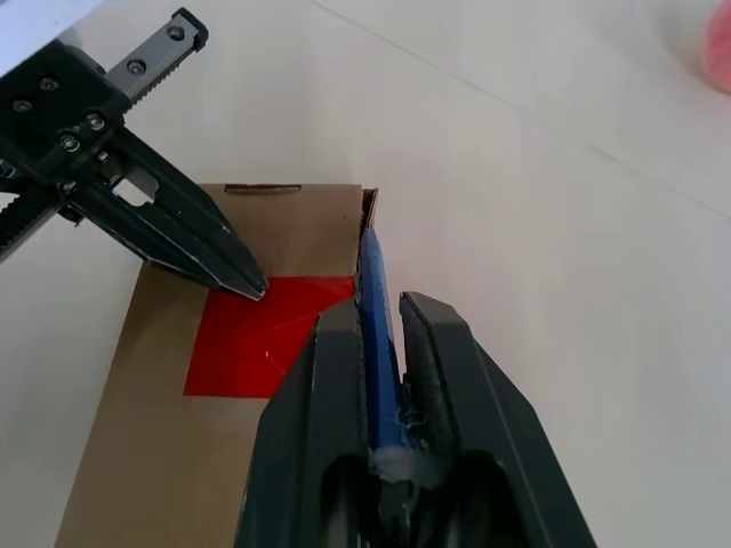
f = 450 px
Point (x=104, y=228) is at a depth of 14.8 cm.
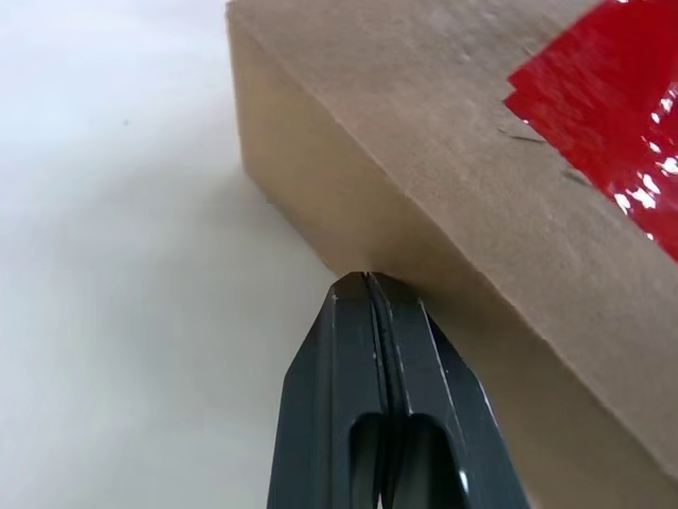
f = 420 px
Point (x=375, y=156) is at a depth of 7.9 cm.
